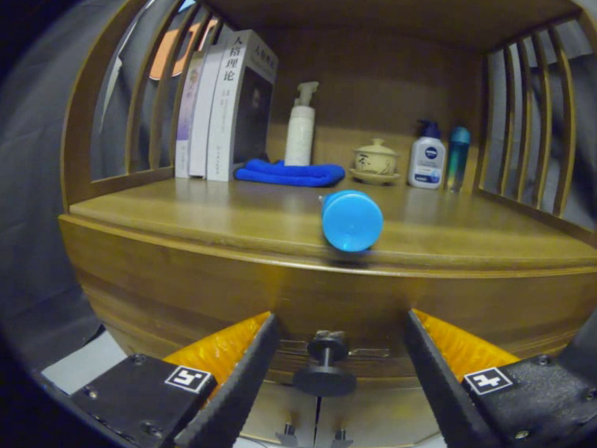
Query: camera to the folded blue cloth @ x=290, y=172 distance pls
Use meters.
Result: I'd say 0.335 meters.
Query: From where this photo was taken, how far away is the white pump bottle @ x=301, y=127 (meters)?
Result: Its depth is about 0.396 meters.
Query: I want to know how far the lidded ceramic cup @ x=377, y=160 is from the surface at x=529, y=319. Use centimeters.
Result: It comes to 32.5 centimeters.
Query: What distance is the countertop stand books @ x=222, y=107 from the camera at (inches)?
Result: 11.8 inches, roughly.
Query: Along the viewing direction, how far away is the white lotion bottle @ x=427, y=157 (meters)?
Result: Maybe 0.385 meters.
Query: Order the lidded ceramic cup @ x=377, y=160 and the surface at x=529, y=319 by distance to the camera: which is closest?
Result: The surface at x=529, y=319, I think.
